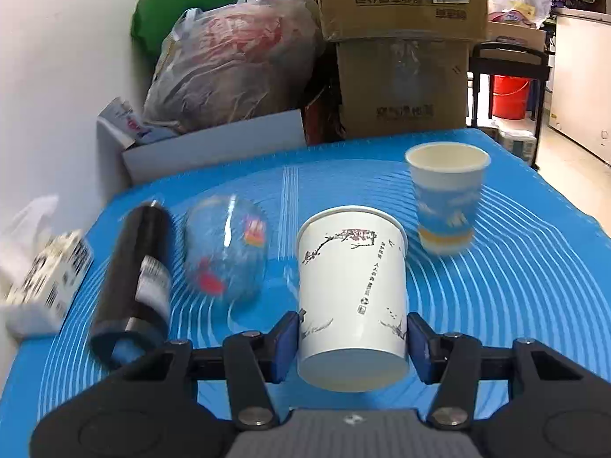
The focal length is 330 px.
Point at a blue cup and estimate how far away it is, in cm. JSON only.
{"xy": [446, 199], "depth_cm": 25.3}
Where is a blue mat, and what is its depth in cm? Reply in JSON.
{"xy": [552, 283], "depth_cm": 24.8}
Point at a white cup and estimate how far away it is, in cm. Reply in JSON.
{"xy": [354, 296], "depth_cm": 13.7}
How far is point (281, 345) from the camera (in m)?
0.111
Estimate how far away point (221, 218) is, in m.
0.246
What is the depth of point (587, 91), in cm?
143.1
